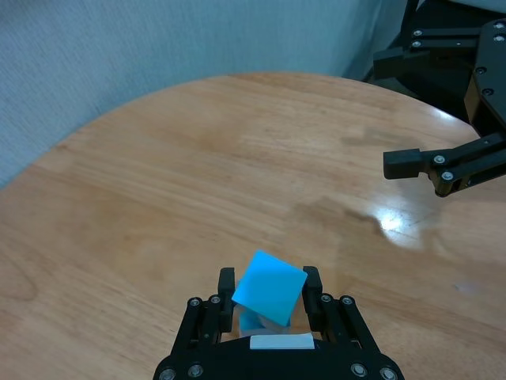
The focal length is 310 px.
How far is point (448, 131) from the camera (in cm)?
32.0
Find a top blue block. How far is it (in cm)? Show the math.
Location: (269, 288)
Edges: (244, 275), (296, 300)
Size in the image = sqrt((296 - 244)^2 + (300 - 275)^2) = 58 px
True size: about 2.7 cm
Depth = focal length * true size / size in the image = 310 * 2.7 / 58 = 14.4 cm
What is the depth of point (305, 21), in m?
0.691
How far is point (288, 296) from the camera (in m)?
0.145
